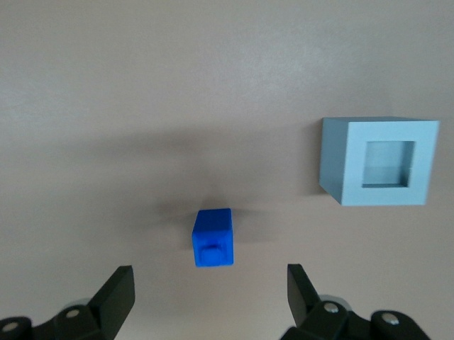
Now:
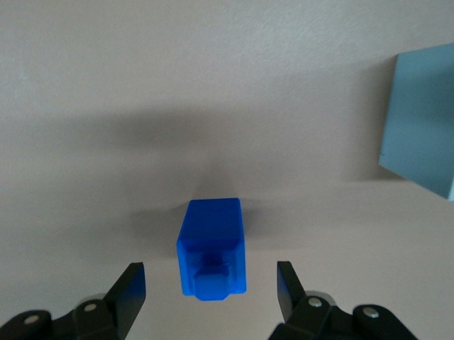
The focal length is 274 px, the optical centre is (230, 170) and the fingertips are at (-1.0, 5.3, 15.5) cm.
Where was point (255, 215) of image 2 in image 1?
[241, 219]
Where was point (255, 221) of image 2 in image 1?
[242, 222]
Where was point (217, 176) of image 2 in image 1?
[215, 194]
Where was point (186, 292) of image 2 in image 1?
[198, 264]
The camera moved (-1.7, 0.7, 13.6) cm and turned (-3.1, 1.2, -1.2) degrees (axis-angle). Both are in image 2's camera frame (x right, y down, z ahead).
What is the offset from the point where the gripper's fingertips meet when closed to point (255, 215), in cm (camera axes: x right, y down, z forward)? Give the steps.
In image 1: (241, 219)
Lens distortion: small
Without the rotation = (241, 219) rotated by (3.1, -1.2, 1.2) degrees = (234, 204)
Shift in x = 234 - 255 = -21 px
Pixels from centre = 234 - 230 = 4 px
Depth = (focal length · move right - pixels from centre · move ahead) / shift = (274 · (-1.7) - 4 · 13.6) / (-21) = (-465.8 - 54.4) / (-21) = -520.2 / (-21) = 24.8 cm
Right of the camera = (x - centre x) · depth / focal length = (255 - 230) · 24.8 / 274 = 2.3 cm
Down from the camera = (y - centre y) · depth / focal length = (215 - 170) · 24.8 / 274 = 4.1 cm
From the fingertips = (right, down, depth) - fingertips = (2.3, 4.1, 24.8) - (-1.0, 5.3, 15.5) = (3.3, -1.2, 9.3) cm
Would the fingertips close on that exact spot? no
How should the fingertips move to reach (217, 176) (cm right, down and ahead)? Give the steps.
In image 1: (215, 194)
Lens distortion: small
Without the rotation = (215, 194) rotated by (3.1, -1.2, 1.2) degrees = (209, 179)
Shift in x = 209 - 217 = -8 px, too small to triangulate
Depth by eye ≈ 23.8 cm
Right of the camera = (x - centre x) · depth / focal length = (217 - 230) · 23.8 / 274 = -1.1 cm
Down from the camera = (y - centre y) · depth / focal length = (176 - 170) · 23.8 / 274 = 0.5 cm
From the fingertips = (right, down, depth) - fingertips = (-1.1, 0.5, 23.8) - (-1.0, 5.3, 15.5) = (-0.1, -4.8, 8.3) cm
Would the fingertips close on that exact spot? no
